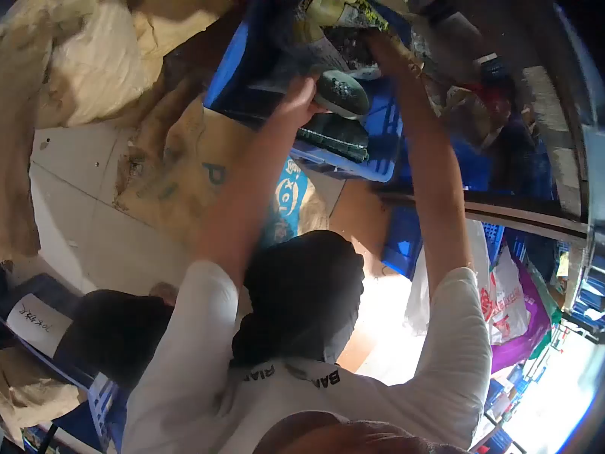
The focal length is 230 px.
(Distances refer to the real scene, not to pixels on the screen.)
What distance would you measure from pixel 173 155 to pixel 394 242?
73.3 cm

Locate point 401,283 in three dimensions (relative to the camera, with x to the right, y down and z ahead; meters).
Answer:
(0.559, 0.312, 1.197)

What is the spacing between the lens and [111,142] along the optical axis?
48.9cm

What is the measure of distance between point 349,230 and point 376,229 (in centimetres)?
9.6

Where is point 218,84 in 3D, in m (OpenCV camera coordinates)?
(-0.152, -0.271, 0.361)

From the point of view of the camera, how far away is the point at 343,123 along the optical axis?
45.6cm

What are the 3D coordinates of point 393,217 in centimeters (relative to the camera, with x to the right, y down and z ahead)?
(31.6, -3.2, 76.3)

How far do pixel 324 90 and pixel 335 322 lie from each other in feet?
1.49

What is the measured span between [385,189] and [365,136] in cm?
30.1

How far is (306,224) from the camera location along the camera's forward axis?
1.838ft

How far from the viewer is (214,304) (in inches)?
9.45

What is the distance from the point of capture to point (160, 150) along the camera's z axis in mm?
459

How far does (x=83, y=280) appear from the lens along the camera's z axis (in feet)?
1.68

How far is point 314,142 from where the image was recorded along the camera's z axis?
1.508 feet

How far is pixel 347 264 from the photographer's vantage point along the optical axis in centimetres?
34.1

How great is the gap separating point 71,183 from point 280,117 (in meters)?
0.77

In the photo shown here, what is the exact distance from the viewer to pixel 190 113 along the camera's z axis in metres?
0.38
